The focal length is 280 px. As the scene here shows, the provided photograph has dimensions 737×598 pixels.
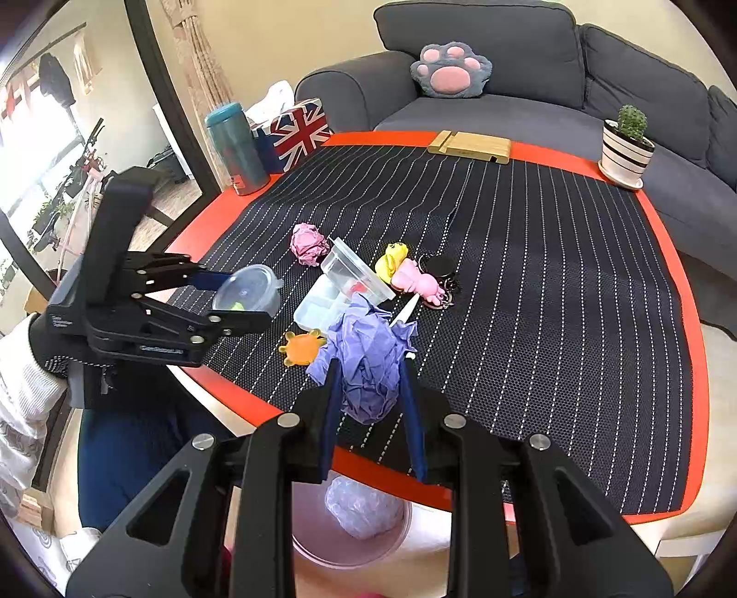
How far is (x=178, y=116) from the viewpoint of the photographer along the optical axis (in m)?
1.028

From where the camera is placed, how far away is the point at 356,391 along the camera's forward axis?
0.119 metres

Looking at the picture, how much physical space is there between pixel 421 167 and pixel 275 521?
0.414 m

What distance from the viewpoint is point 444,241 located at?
0.855 ft

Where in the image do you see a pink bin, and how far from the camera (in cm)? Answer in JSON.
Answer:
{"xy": [349, 533], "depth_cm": 43.4}

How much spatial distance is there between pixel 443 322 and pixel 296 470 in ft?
0.555

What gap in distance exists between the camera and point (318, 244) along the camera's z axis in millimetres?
266

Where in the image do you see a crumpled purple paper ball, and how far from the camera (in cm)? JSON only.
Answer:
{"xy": [368, 363], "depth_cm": 11.9}

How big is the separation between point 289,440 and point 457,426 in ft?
0.159

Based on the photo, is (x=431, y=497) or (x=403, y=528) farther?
(x=403, y=528)

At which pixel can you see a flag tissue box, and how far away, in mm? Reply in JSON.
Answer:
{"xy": [300, 131], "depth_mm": 446}

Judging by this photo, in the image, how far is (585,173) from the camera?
316 millimetres

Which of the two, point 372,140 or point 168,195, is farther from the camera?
point 168,195

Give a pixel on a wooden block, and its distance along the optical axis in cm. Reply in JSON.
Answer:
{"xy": [469, 145], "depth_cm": 37.2}

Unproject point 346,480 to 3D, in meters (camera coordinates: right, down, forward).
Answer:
(-0.048, 0.380, 0.503)

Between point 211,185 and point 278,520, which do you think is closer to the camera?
point 278,520

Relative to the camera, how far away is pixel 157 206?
188.7 cm

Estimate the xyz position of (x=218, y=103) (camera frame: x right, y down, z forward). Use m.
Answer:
(-0.729, -0.939, 0.985)

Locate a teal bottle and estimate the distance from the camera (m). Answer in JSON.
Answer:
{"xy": [235, 147], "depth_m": 0.366}

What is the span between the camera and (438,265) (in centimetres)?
23.1

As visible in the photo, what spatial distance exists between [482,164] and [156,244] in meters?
1.518

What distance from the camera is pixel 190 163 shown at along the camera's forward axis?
123.8 centimetres

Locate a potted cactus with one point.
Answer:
[626,147]
